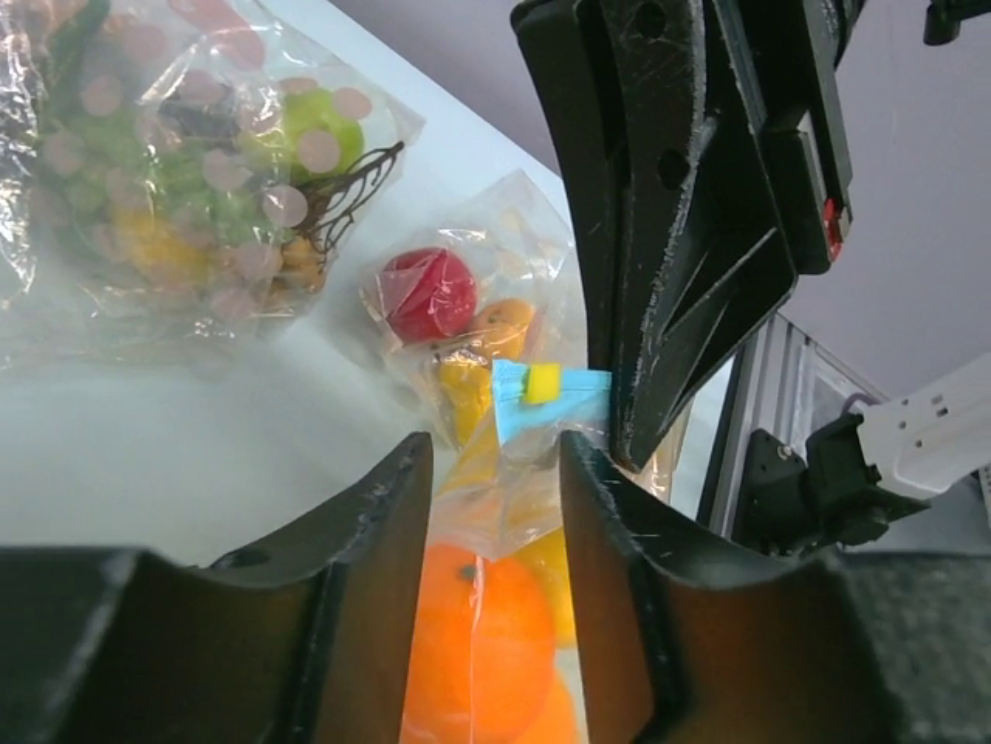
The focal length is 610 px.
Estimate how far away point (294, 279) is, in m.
0.42
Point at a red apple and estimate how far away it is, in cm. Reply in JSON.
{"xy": [428, 287], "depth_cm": 44.9}
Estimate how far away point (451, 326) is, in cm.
46.4
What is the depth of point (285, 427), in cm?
42.0
